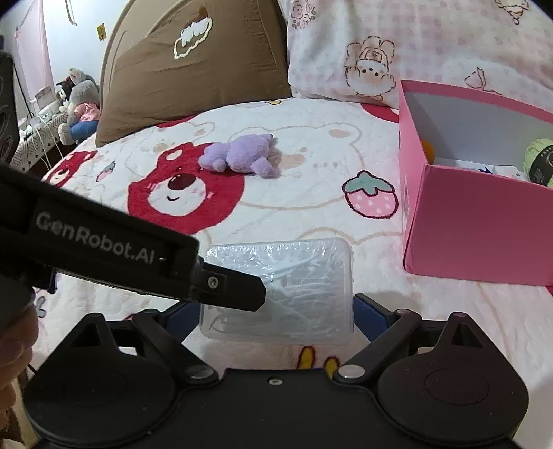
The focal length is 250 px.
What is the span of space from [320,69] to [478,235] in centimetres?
43.2

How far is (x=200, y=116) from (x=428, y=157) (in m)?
0.485

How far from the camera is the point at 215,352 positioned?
18.4cm

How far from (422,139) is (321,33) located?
29.5cm

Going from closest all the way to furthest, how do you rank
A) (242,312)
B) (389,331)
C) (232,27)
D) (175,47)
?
(389,331), (242,312), (232,27), (175,47)

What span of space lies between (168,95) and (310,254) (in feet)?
2.047

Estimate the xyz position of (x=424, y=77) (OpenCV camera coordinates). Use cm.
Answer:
(25.6, -27.8, 32.1)

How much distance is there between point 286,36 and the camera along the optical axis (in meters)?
0.450

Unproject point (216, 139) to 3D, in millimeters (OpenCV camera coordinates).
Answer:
(-107, -183, 439)

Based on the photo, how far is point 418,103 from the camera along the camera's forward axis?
0.251 metres

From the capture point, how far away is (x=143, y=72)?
549 millimetres

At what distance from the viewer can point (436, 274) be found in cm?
18.7

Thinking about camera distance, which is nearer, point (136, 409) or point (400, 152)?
point (136, 409)

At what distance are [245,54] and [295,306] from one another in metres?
0.550

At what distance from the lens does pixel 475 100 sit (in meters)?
0.210

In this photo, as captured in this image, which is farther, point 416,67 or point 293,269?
point 416,67

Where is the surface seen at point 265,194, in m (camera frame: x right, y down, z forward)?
(-0.011, -0.055, 0.314)

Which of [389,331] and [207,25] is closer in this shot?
[389,331]

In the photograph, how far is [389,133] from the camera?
34.5 centimetres

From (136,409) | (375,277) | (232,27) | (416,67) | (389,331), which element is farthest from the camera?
(232,27)

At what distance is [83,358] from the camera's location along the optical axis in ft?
0.166

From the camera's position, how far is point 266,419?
0.141 ft

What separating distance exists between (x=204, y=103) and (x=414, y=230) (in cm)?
55.1
